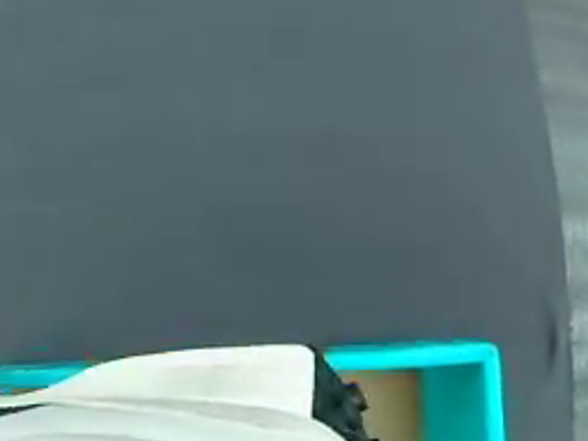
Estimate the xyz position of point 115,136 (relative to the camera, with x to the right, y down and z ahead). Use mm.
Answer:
(-152, -75, 391)

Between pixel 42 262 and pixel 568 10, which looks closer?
pixel 42 262

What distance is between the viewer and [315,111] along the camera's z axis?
390 millimetres

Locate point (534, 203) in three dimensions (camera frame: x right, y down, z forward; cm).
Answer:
(19.5, -2.0, 36.7)

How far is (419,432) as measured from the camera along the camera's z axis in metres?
0.32

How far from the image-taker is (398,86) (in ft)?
1.29

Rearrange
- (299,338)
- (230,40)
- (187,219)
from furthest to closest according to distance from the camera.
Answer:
(230,40)
(187,219)
(299,338)

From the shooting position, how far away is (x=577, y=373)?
1.095ft

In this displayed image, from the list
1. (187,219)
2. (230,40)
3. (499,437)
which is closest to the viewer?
(499,437)

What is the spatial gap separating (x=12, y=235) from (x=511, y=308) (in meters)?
0.42

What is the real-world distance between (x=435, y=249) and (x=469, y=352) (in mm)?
160

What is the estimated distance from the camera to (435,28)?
0.41 m

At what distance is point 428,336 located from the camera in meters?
0.34

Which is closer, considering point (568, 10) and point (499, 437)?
point (499, 437)

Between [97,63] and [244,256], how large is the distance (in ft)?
0.78

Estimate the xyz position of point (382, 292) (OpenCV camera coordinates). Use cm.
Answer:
(6.5, 5.3, 35.2)

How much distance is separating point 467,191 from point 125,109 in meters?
0.29

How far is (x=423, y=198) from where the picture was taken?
369 millimetres

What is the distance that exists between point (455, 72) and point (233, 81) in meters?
0.19

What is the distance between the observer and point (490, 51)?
405mm

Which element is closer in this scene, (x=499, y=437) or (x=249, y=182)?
(x=499, y=437)

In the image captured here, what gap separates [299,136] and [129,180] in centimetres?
14.0

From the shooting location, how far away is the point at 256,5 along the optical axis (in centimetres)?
42.0
